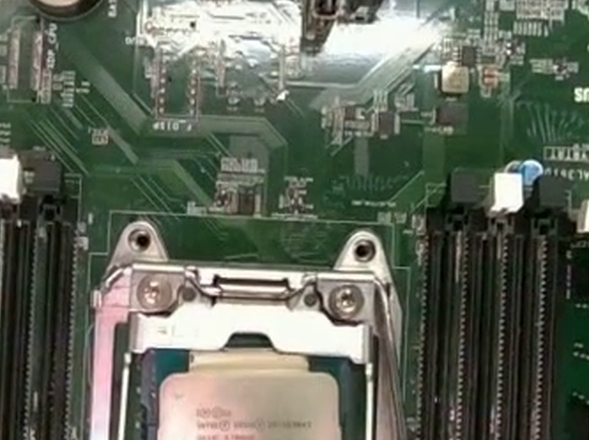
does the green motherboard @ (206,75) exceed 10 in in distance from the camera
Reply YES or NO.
NO
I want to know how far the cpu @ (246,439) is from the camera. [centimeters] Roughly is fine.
I'd estimate 16 cm.
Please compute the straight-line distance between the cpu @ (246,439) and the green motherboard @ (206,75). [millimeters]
roughly 90 mm
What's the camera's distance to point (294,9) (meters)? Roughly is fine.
Around 0.18 m.
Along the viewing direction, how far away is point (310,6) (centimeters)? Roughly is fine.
Somewhere near 17 cm.
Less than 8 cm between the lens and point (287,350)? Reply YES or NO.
NO
